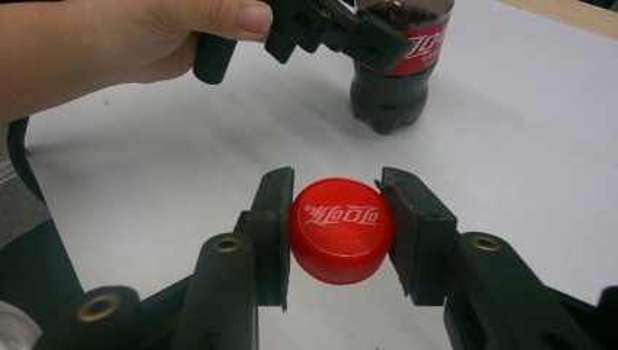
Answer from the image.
distance the round red plastic bottle cap near [340, 231] to the white worktop near [510, 131] (inches) ... 9.5
the spot at [214, 72] camera depth (inches) ... 8.7
the spot at [305, 158] vs the round red plastic bottle cap near [340, 231] farther ... spot at [305, 158]
the white worktop near [510, 131] vs the spot at [558, 47] nearer ... white worktop near [510, 131]
the spot at [598, 164]/the spot at [270, 324] farther from lens ... spot at [598, 164]
the spot at [214, 111] distance from viewpoint (inches) ... 11.8
